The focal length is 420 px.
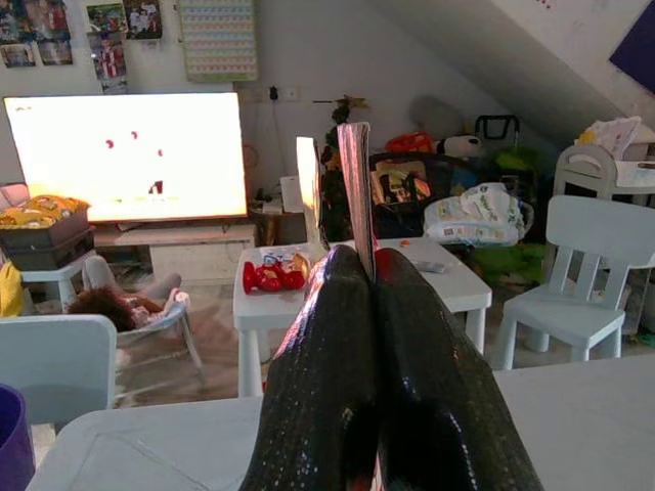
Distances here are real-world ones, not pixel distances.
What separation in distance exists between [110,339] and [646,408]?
2.385 feet

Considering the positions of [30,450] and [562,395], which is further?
[30,450]

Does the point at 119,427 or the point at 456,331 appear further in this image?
the point at 119,427

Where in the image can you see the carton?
(354, 184)

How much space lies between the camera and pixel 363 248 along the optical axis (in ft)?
0.28

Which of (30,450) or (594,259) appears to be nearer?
(30,450)

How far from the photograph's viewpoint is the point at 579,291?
1.42 m

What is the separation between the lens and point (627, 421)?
0.34m

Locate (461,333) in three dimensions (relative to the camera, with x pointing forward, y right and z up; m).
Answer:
(0.068, 0.022, -0.016)

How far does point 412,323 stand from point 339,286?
0.01 meters

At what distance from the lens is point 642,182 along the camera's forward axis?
1399mm

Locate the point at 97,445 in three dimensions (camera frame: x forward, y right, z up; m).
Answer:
(0.303, -0.166, -0.152)

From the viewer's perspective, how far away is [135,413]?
0.33 m

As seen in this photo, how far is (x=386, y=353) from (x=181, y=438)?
0.990ft

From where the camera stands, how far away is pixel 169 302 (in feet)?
4.90

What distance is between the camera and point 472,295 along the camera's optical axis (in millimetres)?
1090

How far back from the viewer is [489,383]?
0.06 m

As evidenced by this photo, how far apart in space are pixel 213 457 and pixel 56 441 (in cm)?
11.9
